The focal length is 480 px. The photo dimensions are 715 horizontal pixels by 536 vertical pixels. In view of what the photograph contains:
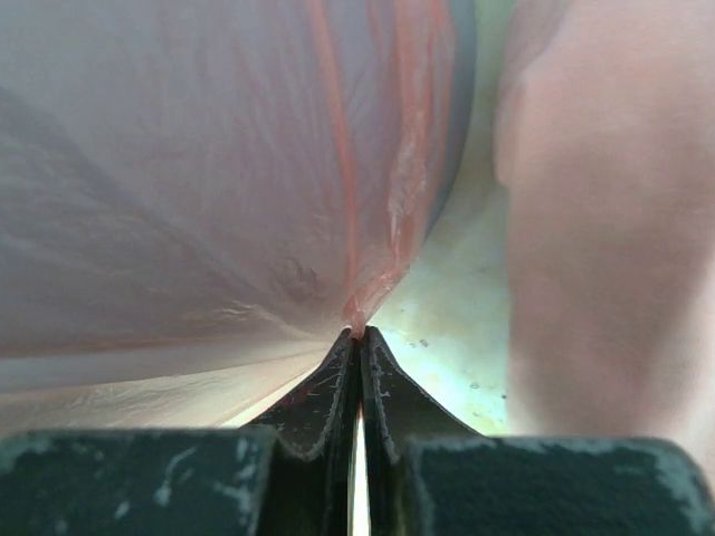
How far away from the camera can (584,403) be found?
0.13 m

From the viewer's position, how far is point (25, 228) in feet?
0.61

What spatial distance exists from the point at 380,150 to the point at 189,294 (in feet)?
0.32

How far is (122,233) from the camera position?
189 mm

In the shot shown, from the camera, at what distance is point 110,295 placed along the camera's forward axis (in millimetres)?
194

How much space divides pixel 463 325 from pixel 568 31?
89 millimetres

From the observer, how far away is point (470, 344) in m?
0.16

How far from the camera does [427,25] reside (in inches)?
5.56

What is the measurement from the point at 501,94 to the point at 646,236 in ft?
0.18

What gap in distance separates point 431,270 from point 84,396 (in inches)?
5.67

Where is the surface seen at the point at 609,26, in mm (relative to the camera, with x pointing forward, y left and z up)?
(107, -57, 55)

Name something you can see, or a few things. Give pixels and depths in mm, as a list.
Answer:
- flat trash bag [683, 223]: 111 mm
- trash bin [467, 89]: 143 mm
- draped trash bag [124, 201]: 186 mm

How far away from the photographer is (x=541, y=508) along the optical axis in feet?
0.10

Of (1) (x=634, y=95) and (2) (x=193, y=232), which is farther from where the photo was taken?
(2) (x=193, y=232)

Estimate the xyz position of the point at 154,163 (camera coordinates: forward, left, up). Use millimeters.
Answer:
(182, 75, 39)

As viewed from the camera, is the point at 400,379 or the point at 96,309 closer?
the point at 400,379

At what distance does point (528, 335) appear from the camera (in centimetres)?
14.0

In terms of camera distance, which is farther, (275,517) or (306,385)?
(306,385)
